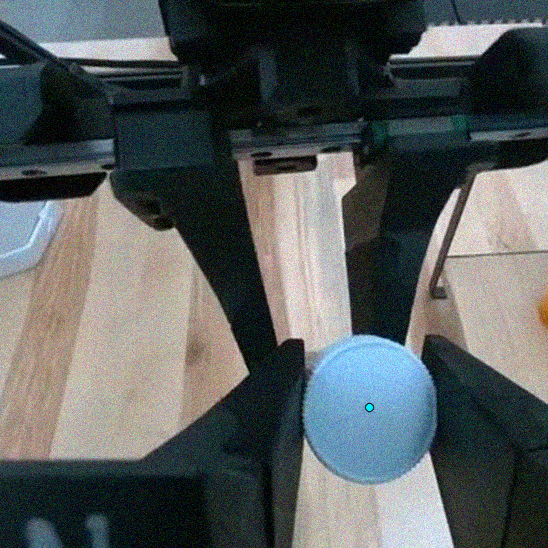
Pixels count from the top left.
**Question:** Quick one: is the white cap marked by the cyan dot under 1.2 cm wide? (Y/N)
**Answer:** N.

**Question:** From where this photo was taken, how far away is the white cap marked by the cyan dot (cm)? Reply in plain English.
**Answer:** Seen from the camera, the white cap marked by the cyan dot lies at a depth of 9.0 cm.

